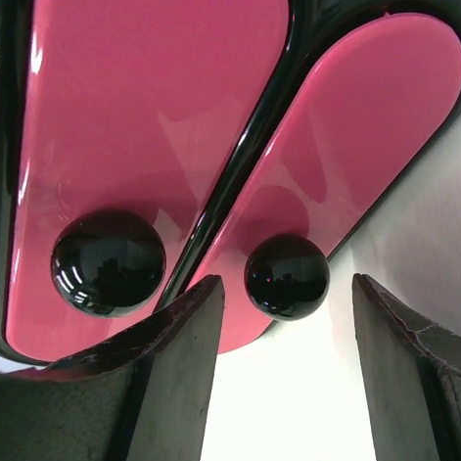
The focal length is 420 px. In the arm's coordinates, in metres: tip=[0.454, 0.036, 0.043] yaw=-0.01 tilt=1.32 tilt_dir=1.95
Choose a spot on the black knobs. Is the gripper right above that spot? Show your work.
Black knobs: pixel (288, 277)
Spot straight below the gripper: (285, 281)
Gap right in the image ≈ 0.008 m
Gap up in the image ≈ 0.001 m
Image right, in the arm's axes = (cos(yaw), sin(yaw)) = (cos(-0.01), sin(-0.01)) = (1.000, -0.010)
Image up, in the arm's axes = (-sin(yaw), cos(yaw)) = (0.010, 1.000)
Move = gap right · image right + gap up · image up = 0.008 · (1.000, -0.010) + 0.001 · (0.010, 1.000) = (0.008, 0.001) m
New position = tip + move = (0.454, 0.036) + (0.008, 0.001) = (0.462, 0.037) m
Length of the move = √(0.008² + 0.001²) = 0.008 m
Lined up (within 0.02 m)? 0.008 < 0.02, so yes
